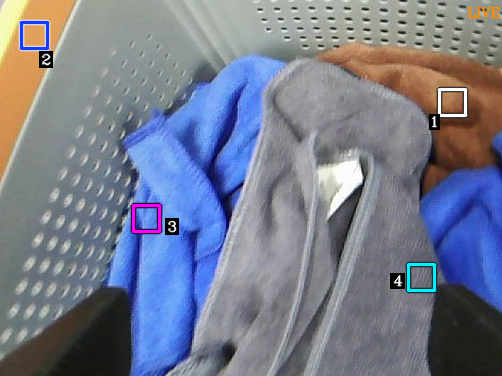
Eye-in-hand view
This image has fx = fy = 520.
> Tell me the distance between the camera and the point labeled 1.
about 29.8 cm
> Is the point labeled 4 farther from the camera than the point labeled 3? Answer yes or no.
no
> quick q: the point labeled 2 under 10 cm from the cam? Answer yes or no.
no
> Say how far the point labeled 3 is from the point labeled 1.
about 18.4 cm
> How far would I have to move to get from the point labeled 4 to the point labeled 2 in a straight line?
about 18.6 cm
